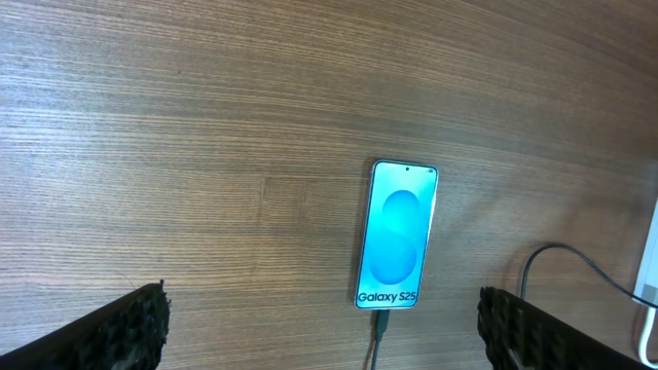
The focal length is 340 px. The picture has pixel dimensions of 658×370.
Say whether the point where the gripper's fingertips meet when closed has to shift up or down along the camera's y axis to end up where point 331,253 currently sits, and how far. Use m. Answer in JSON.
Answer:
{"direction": "down", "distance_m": 0.030}

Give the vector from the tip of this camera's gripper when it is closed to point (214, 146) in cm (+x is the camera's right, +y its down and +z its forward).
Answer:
(-9.3, -6.6, 17.6)

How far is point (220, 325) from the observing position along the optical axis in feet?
0.96

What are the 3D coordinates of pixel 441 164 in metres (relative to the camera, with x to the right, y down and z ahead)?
(0.114, -0.022, 0.340)

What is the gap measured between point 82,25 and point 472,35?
1.097 ft

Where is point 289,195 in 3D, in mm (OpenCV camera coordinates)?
(-36, 9, 296)

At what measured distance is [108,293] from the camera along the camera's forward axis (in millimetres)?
262

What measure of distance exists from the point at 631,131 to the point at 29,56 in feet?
2.04

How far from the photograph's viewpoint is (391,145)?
1.048 ft

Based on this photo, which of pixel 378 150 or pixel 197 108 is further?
pixel 378 150

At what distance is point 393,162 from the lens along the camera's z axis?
12.36 inches

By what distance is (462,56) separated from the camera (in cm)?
33.0

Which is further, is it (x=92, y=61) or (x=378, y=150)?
(x=378, y=150)

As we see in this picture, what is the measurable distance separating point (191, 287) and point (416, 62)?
0.29 m

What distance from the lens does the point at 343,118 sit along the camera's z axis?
0.990 feet

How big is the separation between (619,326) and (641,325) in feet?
0.15

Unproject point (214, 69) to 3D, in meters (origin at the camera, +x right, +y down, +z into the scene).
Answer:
(-0.092, -0.093, 0.264)

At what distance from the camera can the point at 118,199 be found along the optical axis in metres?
0.26

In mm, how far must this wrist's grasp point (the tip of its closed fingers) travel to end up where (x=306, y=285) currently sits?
226

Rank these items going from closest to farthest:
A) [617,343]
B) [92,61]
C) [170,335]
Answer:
[92,61], [170,335], [617,343]

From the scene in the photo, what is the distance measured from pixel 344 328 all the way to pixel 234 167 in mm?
191

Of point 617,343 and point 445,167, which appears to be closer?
point 445,167

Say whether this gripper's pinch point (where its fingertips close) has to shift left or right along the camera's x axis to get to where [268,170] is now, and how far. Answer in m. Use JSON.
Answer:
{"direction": "left", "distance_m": 0.051}

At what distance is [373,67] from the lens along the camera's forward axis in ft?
1.00

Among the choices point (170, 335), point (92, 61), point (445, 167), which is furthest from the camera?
point (445, 167)

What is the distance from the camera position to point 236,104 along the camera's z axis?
10.74 inches

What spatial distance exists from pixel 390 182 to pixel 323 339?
0.17 m
